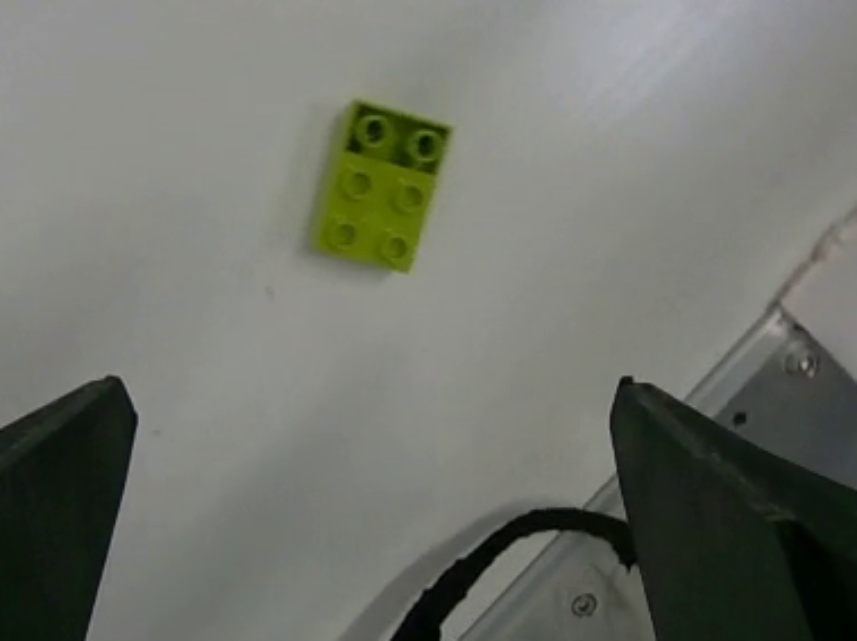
The green two-by-two brick at (388, 157) is located 132 millimetres from the end effector's fingertips.
